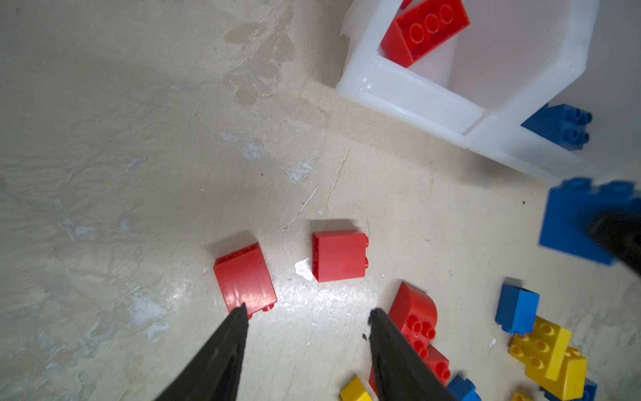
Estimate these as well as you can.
1. Panning which way, right or left, would be a mistake if you want the blue square brick @ (517,308) centred in the shot?
left
2. Along the image's horizontal, which way should someone push the blue square brick @ (517,308) to move it toward the square red lego @ (339,261), right or left?
left
